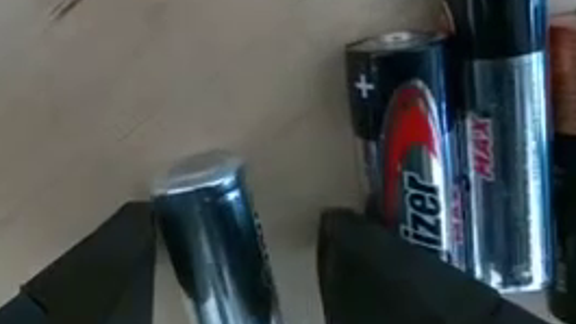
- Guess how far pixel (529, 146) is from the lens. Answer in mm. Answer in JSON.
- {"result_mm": 91}
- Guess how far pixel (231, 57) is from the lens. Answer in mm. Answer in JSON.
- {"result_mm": 91}
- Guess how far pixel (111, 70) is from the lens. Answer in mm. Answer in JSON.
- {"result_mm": 87}
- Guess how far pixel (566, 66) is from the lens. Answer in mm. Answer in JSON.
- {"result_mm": 97}
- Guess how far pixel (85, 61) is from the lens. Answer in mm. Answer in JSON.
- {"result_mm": 86}
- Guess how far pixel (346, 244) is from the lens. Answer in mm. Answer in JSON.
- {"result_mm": 93}
